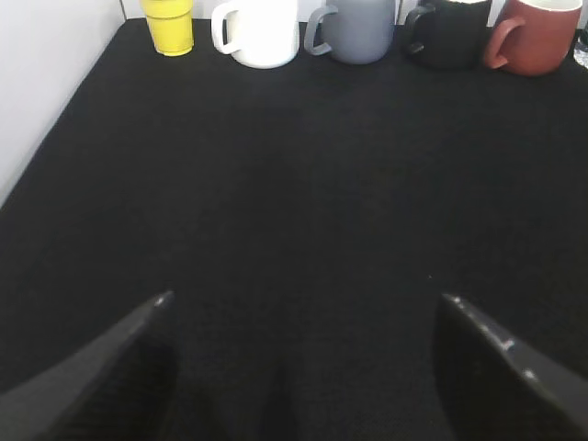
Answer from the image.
Q1. Is it more than 70 cm from the camera to pixel (367, 323)?
A1. No.

Q2. Kindly provide the distance between pixel (124, 249) and the yellow cup at (170, 24). Reply in plain English.
A2. About 31.1 cm apart.

Q3. Give the 3D distance separating pixel (280, 78) and pixel (536, 263). Reply in plain English.
A3. I'd say 32.8 cm.

